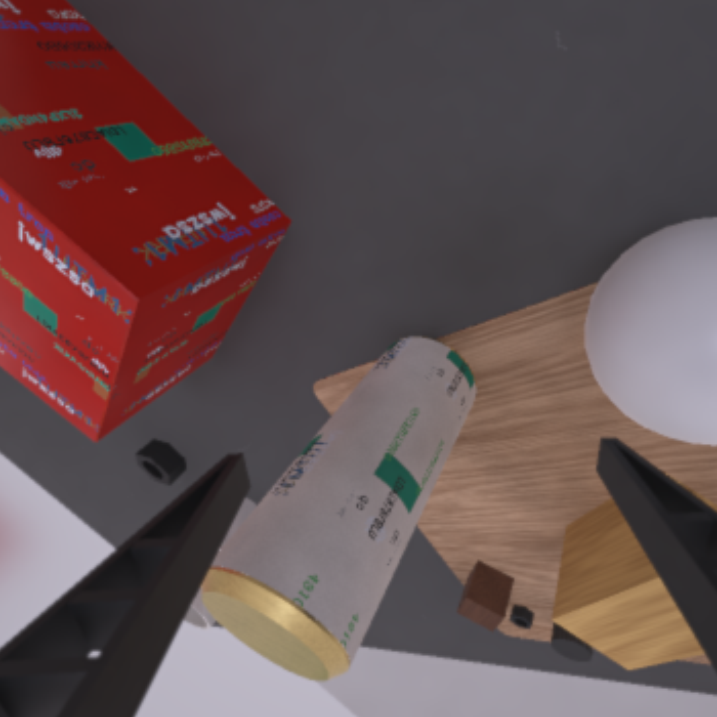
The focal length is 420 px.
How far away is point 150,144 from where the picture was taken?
19.4cm

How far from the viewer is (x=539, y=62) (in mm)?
125

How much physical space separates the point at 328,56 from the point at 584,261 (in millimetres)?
124

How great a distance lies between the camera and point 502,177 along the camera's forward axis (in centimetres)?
15.0

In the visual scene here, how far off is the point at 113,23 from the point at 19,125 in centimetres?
7.5

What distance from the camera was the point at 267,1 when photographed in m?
0.16

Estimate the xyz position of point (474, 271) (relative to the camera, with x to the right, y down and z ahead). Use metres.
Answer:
(0.052, -0.039, 0.178)

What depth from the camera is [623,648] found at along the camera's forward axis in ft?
0.61

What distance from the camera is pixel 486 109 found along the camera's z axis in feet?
0.46

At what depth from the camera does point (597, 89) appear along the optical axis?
120mm

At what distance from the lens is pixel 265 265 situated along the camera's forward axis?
0.785ft

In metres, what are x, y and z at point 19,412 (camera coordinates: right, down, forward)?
(-0.408, 0.065, 0.617)

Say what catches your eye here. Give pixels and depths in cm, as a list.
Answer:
- can [343, 515]: 13.7 cm
- cap [570, 644]: 26.5 cm
- box [44, 189]: 16.2 cm
- block [619, 593]: 16.4 cm
- nut [521, 617]: 30.4 cm
